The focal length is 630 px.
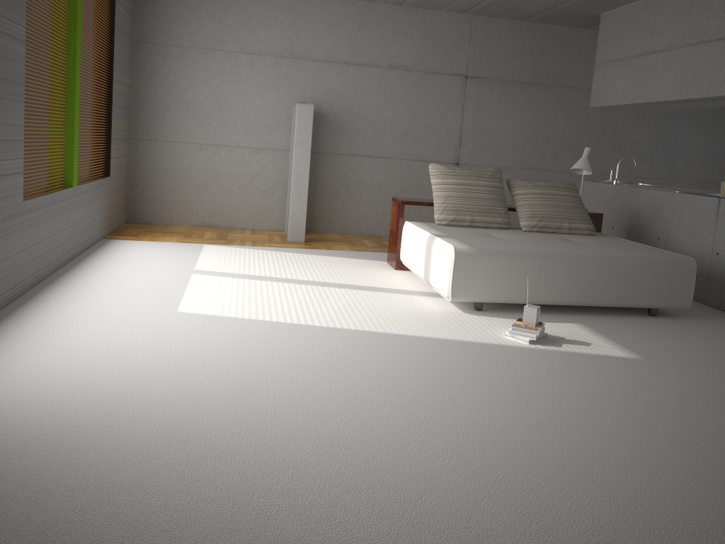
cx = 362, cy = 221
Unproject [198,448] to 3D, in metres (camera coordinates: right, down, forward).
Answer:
(-0.64, 0.89, 2.46)

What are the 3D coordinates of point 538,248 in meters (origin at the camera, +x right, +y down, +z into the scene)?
(1.42, 0.22, 5.07)

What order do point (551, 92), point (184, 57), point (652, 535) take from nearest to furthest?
1. point (652, 535)
2. point (184, 57)
3. point (551, 92)

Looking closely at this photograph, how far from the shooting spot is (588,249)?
5.26 meters

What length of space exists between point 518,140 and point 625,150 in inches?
67.0

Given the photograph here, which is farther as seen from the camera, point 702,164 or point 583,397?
point 702,164

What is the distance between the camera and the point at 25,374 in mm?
3044

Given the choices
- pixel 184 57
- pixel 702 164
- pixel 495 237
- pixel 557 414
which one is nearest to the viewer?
pixel 557 414

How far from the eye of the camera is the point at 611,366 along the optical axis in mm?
3879

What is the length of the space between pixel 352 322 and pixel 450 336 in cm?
68

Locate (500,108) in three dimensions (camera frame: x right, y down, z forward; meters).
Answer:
(1.95, -1.61, 8.88)

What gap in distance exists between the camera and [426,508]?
7.13ft

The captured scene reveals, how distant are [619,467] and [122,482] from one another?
194 centimetres

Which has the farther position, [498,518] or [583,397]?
[583,397]

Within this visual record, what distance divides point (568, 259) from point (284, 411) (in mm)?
2979

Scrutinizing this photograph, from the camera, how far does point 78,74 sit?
18.1 feet

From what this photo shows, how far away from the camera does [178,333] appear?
152 inches

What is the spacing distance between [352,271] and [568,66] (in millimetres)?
4971

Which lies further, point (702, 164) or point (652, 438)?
point (702, 164)

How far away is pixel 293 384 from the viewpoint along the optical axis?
3180 mm

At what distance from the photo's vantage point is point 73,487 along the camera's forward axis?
213 cm

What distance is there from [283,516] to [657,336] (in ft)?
11.7

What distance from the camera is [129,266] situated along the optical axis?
5.58 m
